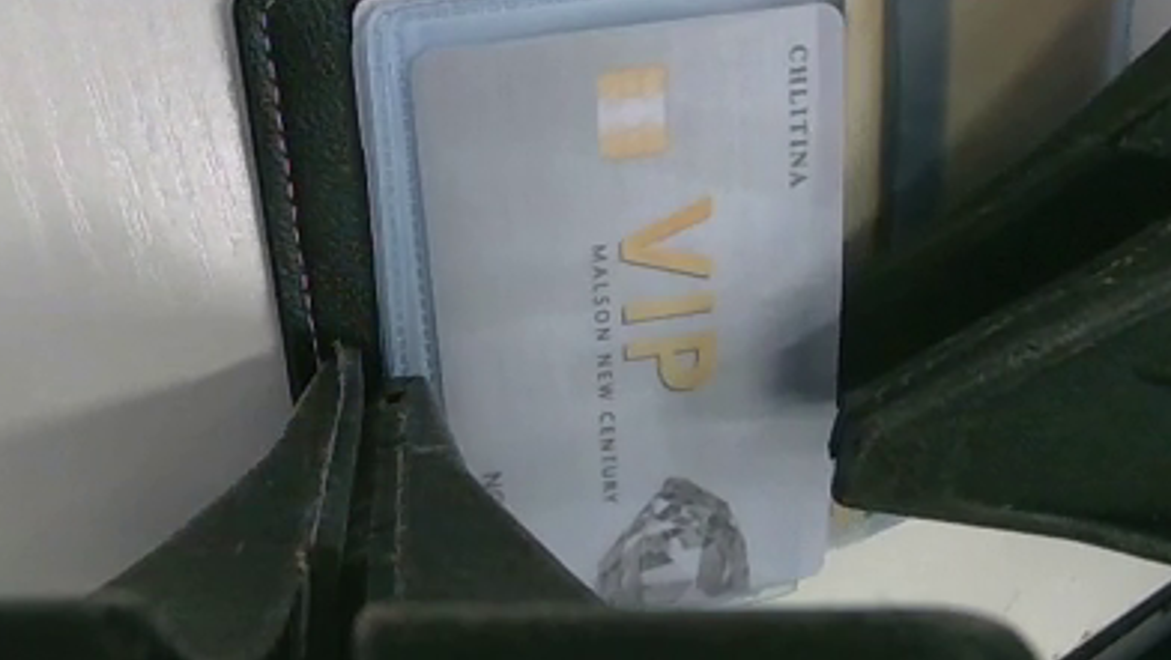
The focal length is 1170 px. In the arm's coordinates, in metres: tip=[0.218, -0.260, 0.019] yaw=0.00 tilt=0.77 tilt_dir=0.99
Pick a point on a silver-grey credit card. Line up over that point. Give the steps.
Silver-grey credit card: at (670, 303)
Spot straight below the gripper: (366, 387)
Offset right in the picture ≈ 0.036 m
Offset up in the picture ≈ 0.011 m
Picture right, in the arm's axes = (cos(yaw), sin(yaw)) = (cos(0.00), sin(0.00)) = (1.000, 0.000)
Picture up, in the arm's axes = (-sin(yaw), cos(yaw)) = (0.000, 1.000)
Move = offset right × picture right + offset up × picture up = 0.036 × (1.000, 0.000) + 0.011 × (0.000, 1.000) = (0.036, 0.011) m
New position = tip + move = (0.218, -0.260) + (0.036, 0.011) = (0.254, -0.249) m
Length of the move = √(0.036² + 0.011²) = 0.038 m
Lined up to begin with (within 0.02 m)? 0.038 ≥ 0.02, so no
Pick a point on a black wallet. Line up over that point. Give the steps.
Black wallet: at (285, 97)
Spot straight below the gripper: (366, 387)
Offset right in the picture ≈ -0.011 m
Offset up in the picture ≈ 0.039 m
Picture right, in the arm's axes = (cos(yaw), sin(yaw)) = (cos(0.00), sin(0.00)) = (1.000, 0.000)
Picture up, in the arm's axes = (-sin(yaw), cos(yaw)) = (0.000, 1.000)
Move = offset right × picture right + offset up × picture up = -0.011 × (1.000, 0.000) + 0.039 × (0.000, 1.000) = (-0.011, 0.039) m
New position = tip + move = (0.218, -0.260) + (-0.011, 0.039) = (0.207, -0.221) m
Length of the move = √((-0.011)² + 0.039²) = 0.041 m
Lined up to begin with (within 0.02 m)? 0.041 ≥ 0.02, so no
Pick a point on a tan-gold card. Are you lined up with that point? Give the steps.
Tan-gold card: at (1014, 49)
Spot straight below the gripper: (366, 387)
Offset right in the picture ≈ 0.096 m
Offset up in the picture ≈ 0.042 m
Picture right, in the arm's axes = (cos(yaw), sin(yaw)) = (cos(0.00), sin(0.00)) = (1.000, 0.000)
Picture up, in the arm's axes = (-sin(yaw), cos(yaw)) = (0.000, 1.000)
Move = offset right × picture right + offset up × picture up = 0.096 × (1.000, 0.000) + 0.042 × (0.000, 1.000) = (0.096, 0.042) m
New position = tip + move = (0.218, -0.260) + (0.096, 0.042) = (0.314, -0.218) m
Length of the move = √(0.096² + 0.042²) = 0.105 m
Lined up (within 0.02 m)? 0.105 ≥ 0.02, so no
